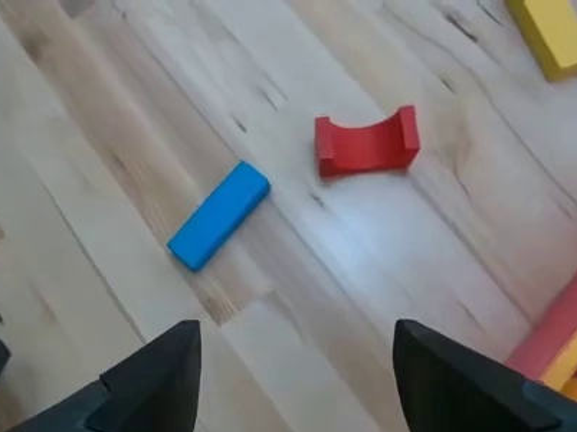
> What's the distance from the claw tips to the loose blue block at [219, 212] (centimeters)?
20.1 centimeters
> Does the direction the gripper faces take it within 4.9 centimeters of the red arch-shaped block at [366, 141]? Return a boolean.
False
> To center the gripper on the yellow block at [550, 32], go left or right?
Right
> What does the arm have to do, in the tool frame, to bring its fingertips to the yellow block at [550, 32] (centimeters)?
Right 18.1 centimeters, up 8.9 centimeters, forward 23.3 centimeters
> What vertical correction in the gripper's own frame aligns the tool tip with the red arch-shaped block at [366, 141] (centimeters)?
Up 2.2 centimeters
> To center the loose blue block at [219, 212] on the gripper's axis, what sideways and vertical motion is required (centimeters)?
Left 3.1 centimeters, down 2.1 centimeters
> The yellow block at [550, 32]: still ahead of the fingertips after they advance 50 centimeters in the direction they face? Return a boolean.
False
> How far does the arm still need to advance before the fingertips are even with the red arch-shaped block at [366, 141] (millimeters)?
214 millimeters
